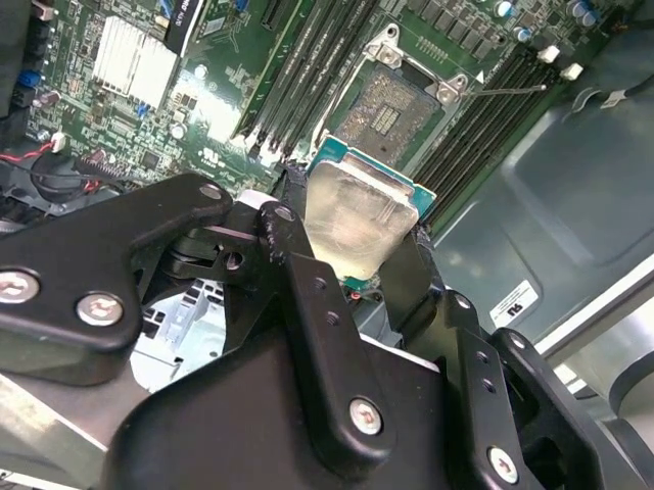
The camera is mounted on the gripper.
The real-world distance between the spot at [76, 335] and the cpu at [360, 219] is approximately 104 millimetres.
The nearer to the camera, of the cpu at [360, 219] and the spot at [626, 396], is the cpu at [360, 219].
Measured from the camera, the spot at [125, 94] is 265 millimetres away.
